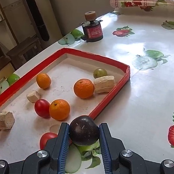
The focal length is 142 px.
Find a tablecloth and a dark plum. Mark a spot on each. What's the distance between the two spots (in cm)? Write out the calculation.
Tablecloth: pixel (159, 93), depth ≈ 22.5 cm
Dark plum: pixel (84, 133), depth ≈ 10.6 cm
Offset across the image ≈ 13.8 cm
Depth offset = 22.5 − 10.6 = 11.9 cm
Distance = √(offset across the image² + depth offset²) = √(13.8² + 11.9²) = 18.2 cm
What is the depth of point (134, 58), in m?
0.311
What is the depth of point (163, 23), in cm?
42.1
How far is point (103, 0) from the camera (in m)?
1.368
